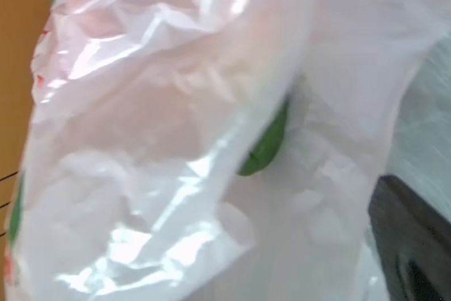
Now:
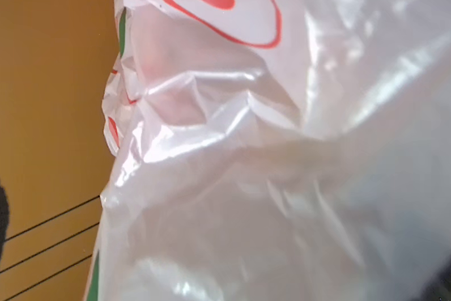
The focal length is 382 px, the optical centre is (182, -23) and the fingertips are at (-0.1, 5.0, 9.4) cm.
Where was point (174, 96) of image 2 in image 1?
[98, 17]
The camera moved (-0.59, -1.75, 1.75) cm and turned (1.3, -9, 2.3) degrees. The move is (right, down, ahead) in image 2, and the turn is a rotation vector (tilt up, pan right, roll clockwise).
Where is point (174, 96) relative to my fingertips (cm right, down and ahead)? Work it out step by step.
In image 1: (98, 17)
Lens distortion: small
Corrected for the turn = (98, 17) rotated by (-1.3, 9, -2.3) degrees = (161, 27)
Disparity in y = 27 - 96 = -69 px
Pixels from centre = 27 - (-23) = 50 px
Depth = (focal length * move down - pixels from centre * move ahead) / disparity = (382 * (-1.75) - 50 * 1.75) / (-69) = (-668.5 - 87.5) / (-69) = -756 / (-69) = 11.0 cm
Right of the camera: about -0.2 cm
Down from the camera: about 3.2 cm
Offset = (right, down, depth) - fingertips = (-0.2, 3.2, 11.0) - (-0.1, 5.0, 9.4) = (-0.1, -1.8, 1.6) cm
Between the fingers? no
